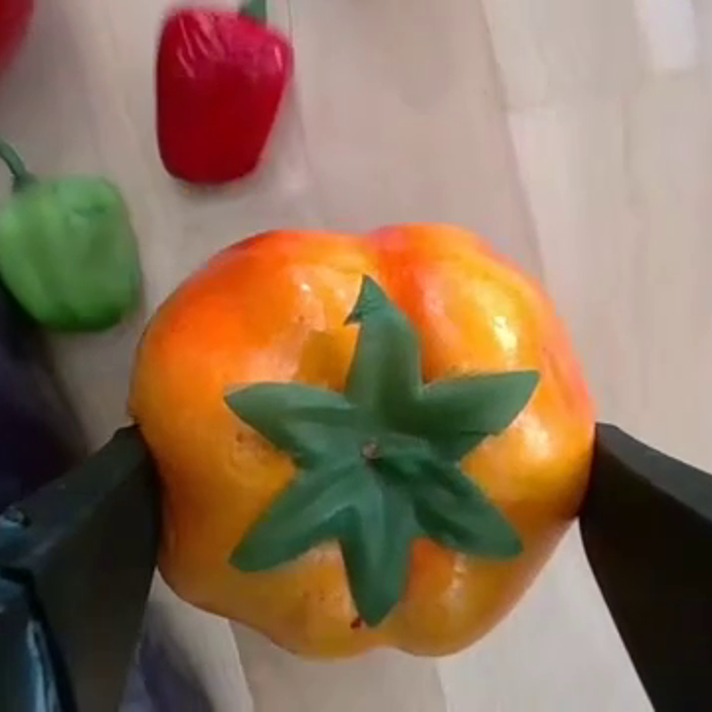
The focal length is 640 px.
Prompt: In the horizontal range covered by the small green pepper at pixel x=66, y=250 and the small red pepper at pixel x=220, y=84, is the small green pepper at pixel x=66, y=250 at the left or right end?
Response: left

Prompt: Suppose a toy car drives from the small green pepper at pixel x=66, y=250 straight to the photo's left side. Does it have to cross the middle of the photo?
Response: no

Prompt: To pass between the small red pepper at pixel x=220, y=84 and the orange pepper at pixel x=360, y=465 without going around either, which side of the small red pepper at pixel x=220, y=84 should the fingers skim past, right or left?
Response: right

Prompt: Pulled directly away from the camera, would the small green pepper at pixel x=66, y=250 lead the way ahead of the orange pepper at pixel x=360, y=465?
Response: yes

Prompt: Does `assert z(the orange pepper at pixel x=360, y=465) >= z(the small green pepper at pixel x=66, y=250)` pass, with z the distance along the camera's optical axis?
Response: no

